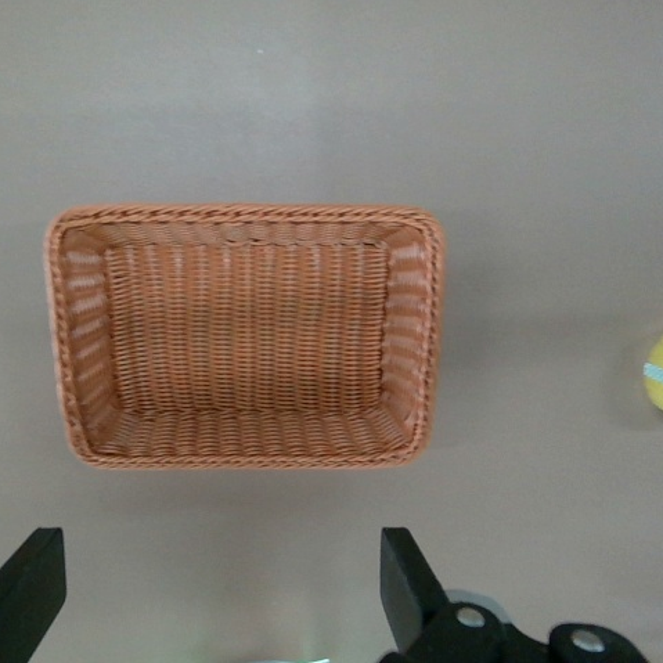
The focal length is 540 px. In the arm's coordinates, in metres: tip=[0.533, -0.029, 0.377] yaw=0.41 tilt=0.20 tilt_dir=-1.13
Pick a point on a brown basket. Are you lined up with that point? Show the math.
Brown basket: pixel (230, 337)
Spot straight below the gripper: (243, 292)
Gap right in the image ≈ -0.013 m
Gap up in the image ≈ -0.043 m
Image right, in the arm's axes = (cos(yaw), sin(yaw)) = (cos(0.41), sin(0.41)) = (0.917, 0.399)
Image up, in the arm's axes = (-sin(yaw), cos(yaw)) = (-0.399, 0.917)
Move = gap right × image right + gap up × image up = -0.013 × (0.917, 0.399) + (-0.043) × (-0.399, 0.917) = (0.005, -0.045) m
Goal = tip + move = (0.533, -0.029) + (0.005, -0.045) = (0.538, -0.074) m
Distance to move = √(0.005² + (-0.045)²) = 0.045 m
Lined up (within 0.02 m)? 0.045 ≥ 0.02, so no
